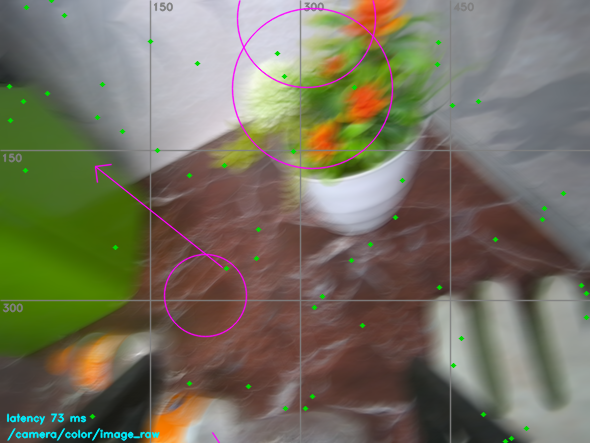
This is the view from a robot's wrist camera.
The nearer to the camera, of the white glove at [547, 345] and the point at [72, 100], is the white glove at [547, 345].
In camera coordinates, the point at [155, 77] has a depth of 440 millimetres.
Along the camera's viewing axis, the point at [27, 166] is 260 millimetres out.
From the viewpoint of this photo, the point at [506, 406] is 181 millimetres away.
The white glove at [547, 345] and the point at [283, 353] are 209 millimetres apart.
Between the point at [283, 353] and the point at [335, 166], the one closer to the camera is the point at [335, 166].
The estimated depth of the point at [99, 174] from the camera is 380 millimetres.
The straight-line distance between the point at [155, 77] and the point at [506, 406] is 600 millimetres.
